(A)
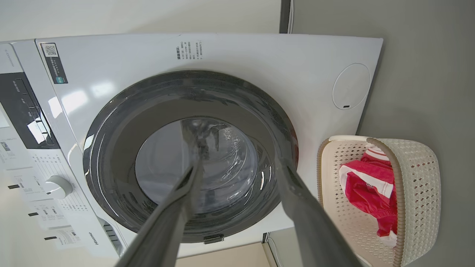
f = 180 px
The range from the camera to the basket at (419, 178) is 29.8 cm.
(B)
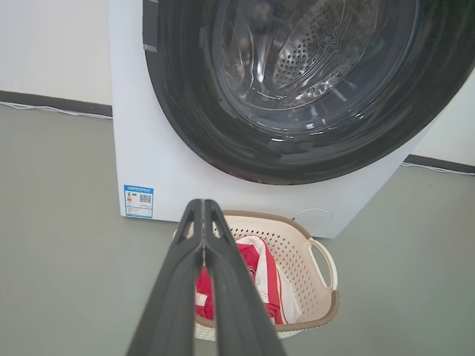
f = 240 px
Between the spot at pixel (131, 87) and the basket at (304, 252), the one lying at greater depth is the basket at (304, 252).
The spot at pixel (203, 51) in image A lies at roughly 33.6 cm from the camera.
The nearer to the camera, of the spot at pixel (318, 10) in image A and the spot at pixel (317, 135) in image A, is the spot at pixel (317, 135) in image A.
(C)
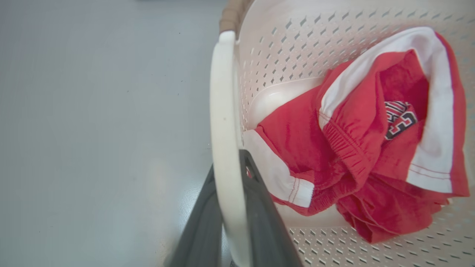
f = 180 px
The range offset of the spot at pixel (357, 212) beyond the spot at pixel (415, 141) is 2.6 cm.
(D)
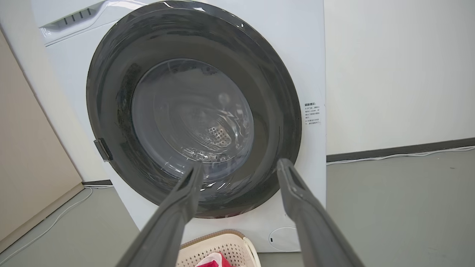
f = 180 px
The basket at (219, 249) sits 50.6 cm from the camera.
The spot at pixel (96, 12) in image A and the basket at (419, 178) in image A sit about 109.1 cm from each other.
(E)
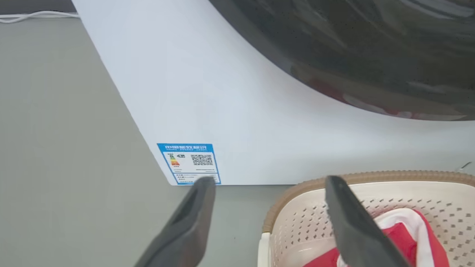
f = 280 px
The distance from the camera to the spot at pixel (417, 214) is 32.8 cm.
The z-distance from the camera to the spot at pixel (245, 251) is 40.8 cm.
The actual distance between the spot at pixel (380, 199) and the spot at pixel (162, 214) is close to 33.5 cm.
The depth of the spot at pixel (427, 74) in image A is 34.1 cm.
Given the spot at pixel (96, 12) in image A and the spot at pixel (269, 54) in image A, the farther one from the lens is the spot at pixel (96, 12) in image A.
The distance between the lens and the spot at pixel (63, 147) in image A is 36.8 cm.
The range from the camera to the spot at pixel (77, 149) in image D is 113.2 cm.
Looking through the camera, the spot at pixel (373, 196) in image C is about 17.4 cm away.
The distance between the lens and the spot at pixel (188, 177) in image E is 46.6 cm.
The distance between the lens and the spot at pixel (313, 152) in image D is 41.1 cm.
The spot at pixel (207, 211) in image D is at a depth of 46.5 cm.
